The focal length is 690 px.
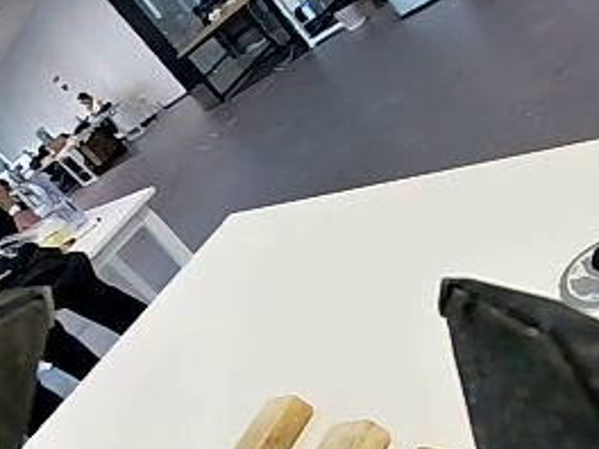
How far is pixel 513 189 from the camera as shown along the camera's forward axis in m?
0.507

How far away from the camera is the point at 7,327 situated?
0.084m

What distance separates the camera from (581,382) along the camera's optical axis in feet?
0.222

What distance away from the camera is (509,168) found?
53.6cm

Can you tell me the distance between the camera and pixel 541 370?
7.4cm

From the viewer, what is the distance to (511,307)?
0.083 meters

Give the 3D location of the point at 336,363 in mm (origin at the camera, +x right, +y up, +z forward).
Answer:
(27, -101, 497)

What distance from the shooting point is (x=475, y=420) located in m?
0.090

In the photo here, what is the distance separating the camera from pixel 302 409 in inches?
18.61

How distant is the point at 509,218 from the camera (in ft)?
1.586
